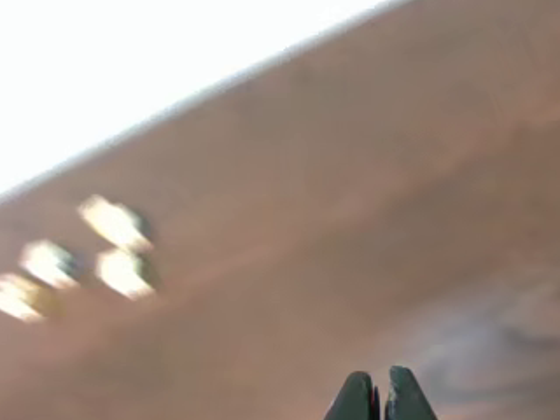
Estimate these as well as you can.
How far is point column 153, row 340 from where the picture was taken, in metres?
About 0.585m
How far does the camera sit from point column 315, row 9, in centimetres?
About 77.8cm
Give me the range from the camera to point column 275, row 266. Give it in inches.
About 22.7in
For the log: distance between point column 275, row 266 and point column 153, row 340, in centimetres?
About 14.0cm
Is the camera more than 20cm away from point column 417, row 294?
Yes
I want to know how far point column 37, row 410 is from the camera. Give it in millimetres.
About 590mm
